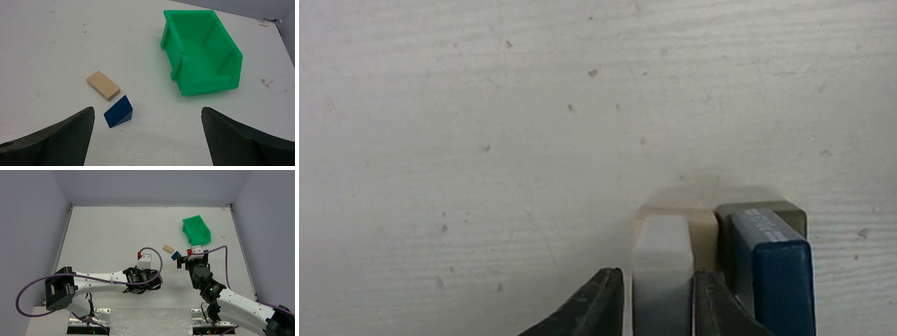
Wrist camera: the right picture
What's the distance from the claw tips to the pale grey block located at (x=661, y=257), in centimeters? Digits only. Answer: 1.4
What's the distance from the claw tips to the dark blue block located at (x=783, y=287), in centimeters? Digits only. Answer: 3.4
